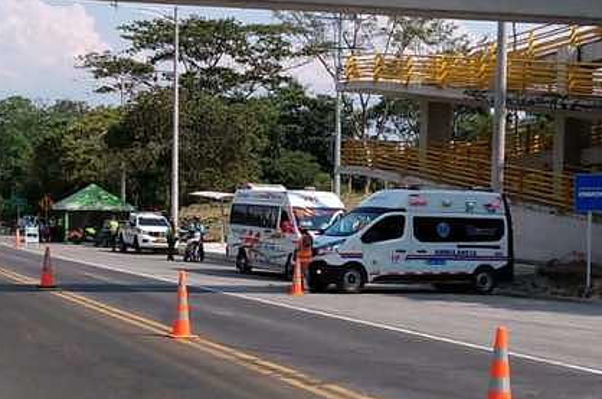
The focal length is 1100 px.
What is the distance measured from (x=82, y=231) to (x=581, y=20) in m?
46.7

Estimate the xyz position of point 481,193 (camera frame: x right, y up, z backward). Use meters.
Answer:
(4.58, 0.14, -28.49)

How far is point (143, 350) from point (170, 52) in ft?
219

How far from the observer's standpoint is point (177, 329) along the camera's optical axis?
15389mm

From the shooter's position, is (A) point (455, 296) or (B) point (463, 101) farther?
(B) point (463, 101)

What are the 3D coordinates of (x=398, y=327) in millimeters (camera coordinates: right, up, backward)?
(1539, -2040, -17669)

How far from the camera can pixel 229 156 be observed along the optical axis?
6404cm

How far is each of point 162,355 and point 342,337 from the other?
11.0ft

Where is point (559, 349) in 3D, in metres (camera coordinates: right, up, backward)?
(3.48, -2.03, -15.17)

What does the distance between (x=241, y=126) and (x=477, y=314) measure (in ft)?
143

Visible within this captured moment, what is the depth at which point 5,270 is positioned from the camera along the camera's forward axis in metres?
32.8

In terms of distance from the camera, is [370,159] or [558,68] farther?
[370,159]

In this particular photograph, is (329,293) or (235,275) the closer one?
(329,293)

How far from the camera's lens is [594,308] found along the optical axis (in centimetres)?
2387

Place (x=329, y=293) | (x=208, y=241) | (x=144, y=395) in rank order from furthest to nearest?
(x=208, y=241), (x=329, y=293), (x=144, y=395)

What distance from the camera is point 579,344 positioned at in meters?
15.8

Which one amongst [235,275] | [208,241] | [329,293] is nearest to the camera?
[329,293]

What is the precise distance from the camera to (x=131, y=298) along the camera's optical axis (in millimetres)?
22437

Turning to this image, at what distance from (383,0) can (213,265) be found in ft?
59.4

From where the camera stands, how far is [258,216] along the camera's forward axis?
3352cm

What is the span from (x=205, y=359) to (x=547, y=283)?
18.8m

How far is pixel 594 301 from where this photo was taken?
2632 cm

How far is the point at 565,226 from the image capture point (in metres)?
33.6
